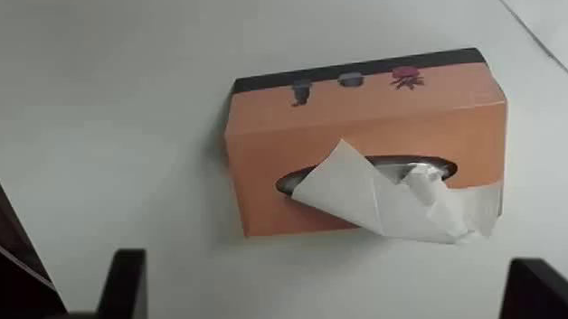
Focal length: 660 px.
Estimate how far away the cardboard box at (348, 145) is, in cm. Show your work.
Physical size ≈ 23.2 cm
Edges: (229, 161), (505, 125)
Size in pixels = √((505 - 229)² + (161 - 125)²) = 278 px
Distance = focal length × physical size / size in pixels = 660 × 23.2 / 278 = 55.1 cm
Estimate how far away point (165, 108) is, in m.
0.715
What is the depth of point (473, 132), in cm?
55.2
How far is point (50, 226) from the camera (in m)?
0.829
